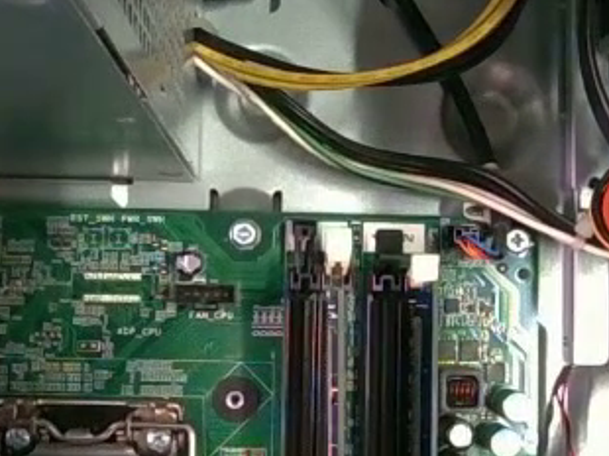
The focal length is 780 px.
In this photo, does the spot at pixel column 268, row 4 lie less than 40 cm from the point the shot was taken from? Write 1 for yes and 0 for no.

1

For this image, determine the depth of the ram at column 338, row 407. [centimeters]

About 19.8 cm from the camera.

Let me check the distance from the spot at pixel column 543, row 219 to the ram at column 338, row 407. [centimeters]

They're about 7.1 cm apart.

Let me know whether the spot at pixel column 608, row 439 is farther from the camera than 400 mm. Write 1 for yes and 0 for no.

0

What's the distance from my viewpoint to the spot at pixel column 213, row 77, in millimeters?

Looks like 199 mm.

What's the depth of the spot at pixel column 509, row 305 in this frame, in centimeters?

Close to 20.9 cm.

